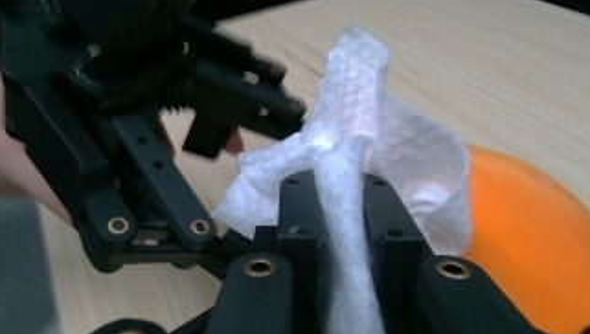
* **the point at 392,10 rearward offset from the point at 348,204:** 41.8cm
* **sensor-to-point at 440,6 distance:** 50.9cm
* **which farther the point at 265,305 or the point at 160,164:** the point at 160,164
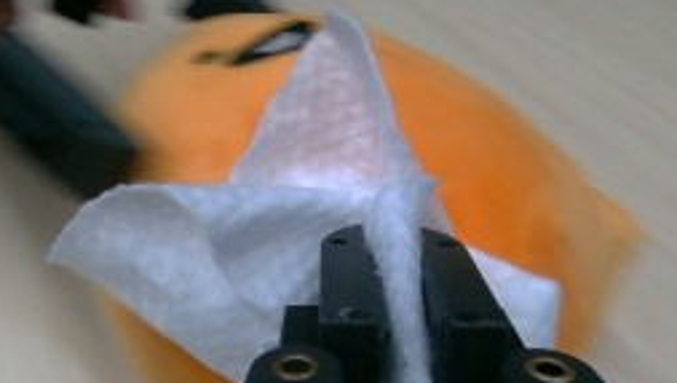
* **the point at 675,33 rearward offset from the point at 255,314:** 26.2cm
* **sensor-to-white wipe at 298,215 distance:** 11.1cm
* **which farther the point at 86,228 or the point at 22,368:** the point at 22,368
